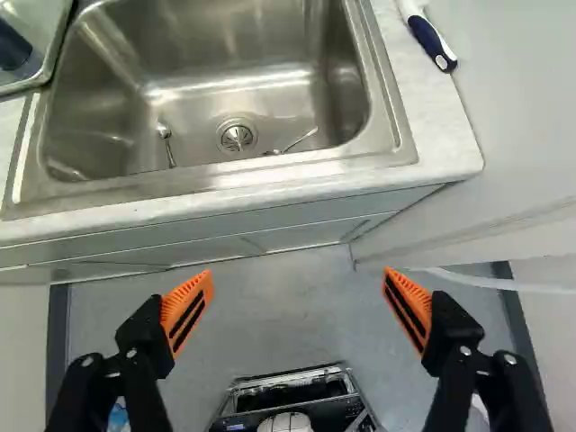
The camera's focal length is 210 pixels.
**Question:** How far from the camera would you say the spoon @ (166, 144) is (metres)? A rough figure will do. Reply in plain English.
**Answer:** The distance between the lens and the spoon @ (166, 144) is 0.55 meters.

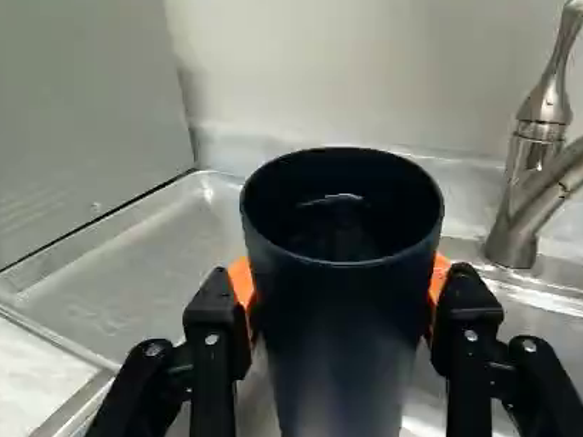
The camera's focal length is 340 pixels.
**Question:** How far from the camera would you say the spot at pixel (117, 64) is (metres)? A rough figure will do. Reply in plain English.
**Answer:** The distance between the lens and the spot at pixel (117, 64) is 0.43 meters.

